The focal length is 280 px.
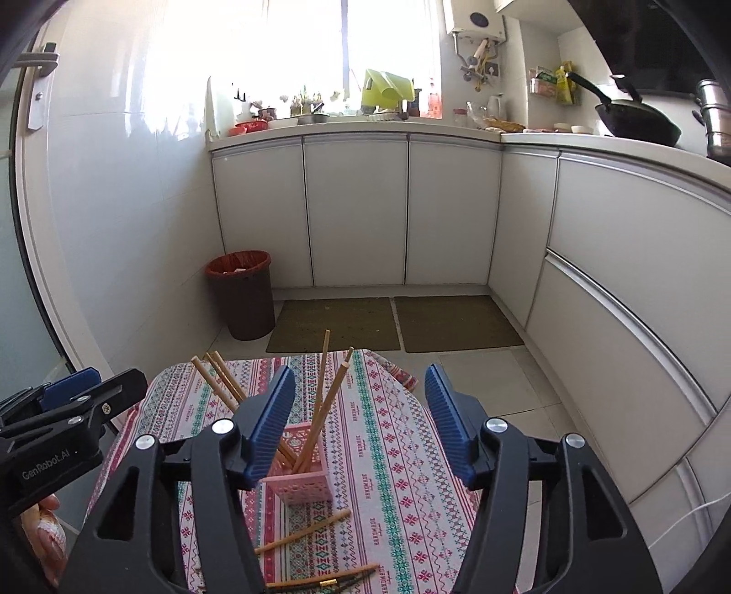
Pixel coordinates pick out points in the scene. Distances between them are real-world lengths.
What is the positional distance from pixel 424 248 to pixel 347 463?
96.6 cm

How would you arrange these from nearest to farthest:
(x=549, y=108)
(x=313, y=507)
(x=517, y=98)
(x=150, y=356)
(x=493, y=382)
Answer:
1. (x=313, y=507)
2. (x=150, y=356)
3. (x=493, y=382)
4. (x=549, y=108)
5. (x=517, y=98)

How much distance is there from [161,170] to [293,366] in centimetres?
73.2

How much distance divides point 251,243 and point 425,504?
3.725 feet

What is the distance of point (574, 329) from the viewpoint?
2.059 ft

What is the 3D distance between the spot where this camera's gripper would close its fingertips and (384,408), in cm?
36.6

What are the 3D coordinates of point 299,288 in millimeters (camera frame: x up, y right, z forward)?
(60, -281, 1259)

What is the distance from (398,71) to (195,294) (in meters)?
1.584

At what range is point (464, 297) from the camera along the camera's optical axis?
1.284 m

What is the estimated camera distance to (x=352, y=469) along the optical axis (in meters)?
0.356

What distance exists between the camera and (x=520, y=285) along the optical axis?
94.6 cm

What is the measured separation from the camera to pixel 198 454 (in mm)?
59

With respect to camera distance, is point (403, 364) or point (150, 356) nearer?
point (150, 356)

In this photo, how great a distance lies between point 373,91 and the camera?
1058 millimetres

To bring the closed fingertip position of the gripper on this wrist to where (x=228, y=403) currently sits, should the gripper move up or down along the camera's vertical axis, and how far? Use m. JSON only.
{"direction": "down", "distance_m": 0.073}

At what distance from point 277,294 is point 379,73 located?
117.6 cm

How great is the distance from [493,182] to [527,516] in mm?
1165

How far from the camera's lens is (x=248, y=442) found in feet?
0.231

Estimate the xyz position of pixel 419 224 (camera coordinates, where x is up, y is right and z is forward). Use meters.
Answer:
(0.317, 0.240, 1.105)

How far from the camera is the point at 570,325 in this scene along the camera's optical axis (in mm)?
644

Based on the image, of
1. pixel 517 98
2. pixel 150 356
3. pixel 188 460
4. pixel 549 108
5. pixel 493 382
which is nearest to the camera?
pixel 188 460

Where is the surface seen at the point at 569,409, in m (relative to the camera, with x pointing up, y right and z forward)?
(-0.333, 0.644, 0.647)

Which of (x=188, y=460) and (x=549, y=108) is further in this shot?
(x=549, y=108)

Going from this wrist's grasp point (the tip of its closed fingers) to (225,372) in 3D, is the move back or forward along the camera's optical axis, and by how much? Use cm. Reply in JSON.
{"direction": "forward", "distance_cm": 15.8}

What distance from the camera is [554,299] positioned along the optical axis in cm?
72.8

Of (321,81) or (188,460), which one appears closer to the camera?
(188,460)

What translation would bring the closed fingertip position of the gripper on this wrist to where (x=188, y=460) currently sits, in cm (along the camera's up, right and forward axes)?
(-1.0, -5.1, -6.8)
